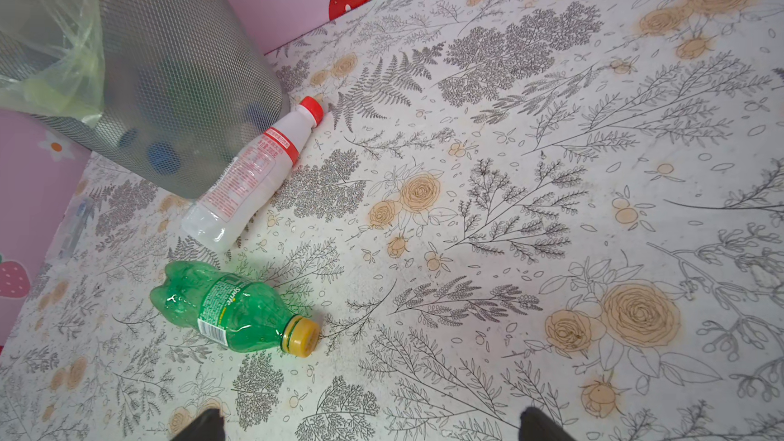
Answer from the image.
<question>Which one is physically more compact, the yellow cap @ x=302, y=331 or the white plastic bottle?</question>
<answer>The yellow cap.</answer>
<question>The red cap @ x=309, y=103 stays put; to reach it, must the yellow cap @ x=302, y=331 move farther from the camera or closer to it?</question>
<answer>Farther.</answer>
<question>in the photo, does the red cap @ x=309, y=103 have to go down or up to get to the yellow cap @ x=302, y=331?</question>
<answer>Down.</answer>
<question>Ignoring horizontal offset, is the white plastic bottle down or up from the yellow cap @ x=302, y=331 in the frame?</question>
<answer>Up.</answer>
